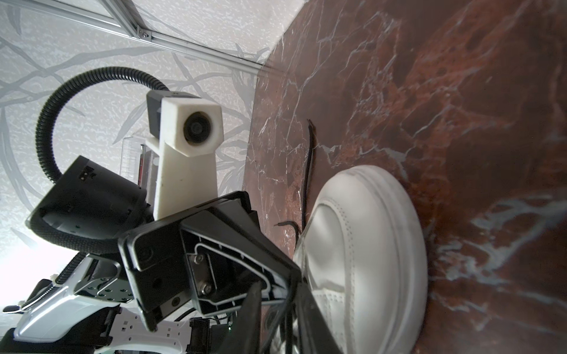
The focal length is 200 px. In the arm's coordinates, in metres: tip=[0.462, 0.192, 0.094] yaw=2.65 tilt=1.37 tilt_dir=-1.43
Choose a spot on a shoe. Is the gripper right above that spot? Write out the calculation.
Shoe: pixel (361, 260)
Where the gripper would land: (334, 290)
Offset right in the picture ≈ 0.013 m
Offset up in the picture ≈ 0.014 m
Picture right, in the arm's axes = (cos(yaw), sin(yaw)) = (cos(2.65), sin(2.65)) = (-0.882, 0.472)
Picture up, in the arm's axes = (-sin(yaw), cos(yaw)) = (-0.472, -0.882)
Move = offset right * picture right + offset up * picture up = 0.013 * (-0.882, 0.472) + 0.014 * (-0.472, -0.882) = (-0.018, -0.006) m
New position = tip + move = (0.462, 0.192) + (-0.018, -0.006) = (0.444, 0.186) m
Length of the move = sqrt((-0.018)^2 + (-0.006)^2) = 0.019 m
Lined up (within 0.02 m)? 0.019 < 0.02, so yes
